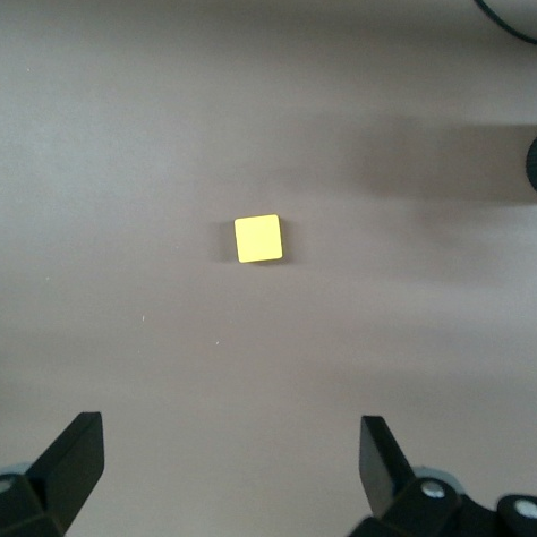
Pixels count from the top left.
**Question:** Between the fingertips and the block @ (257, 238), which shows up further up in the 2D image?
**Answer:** the block @ (257, 238)

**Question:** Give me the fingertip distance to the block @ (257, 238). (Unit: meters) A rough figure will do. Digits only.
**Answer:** 0.34

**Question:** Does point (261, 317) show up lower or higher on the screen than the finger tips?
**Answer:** higher

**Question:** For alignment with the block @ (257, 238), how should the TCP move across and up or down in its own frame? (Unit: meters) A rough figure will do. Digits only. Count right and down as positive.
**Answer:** (0.01, -0.05)

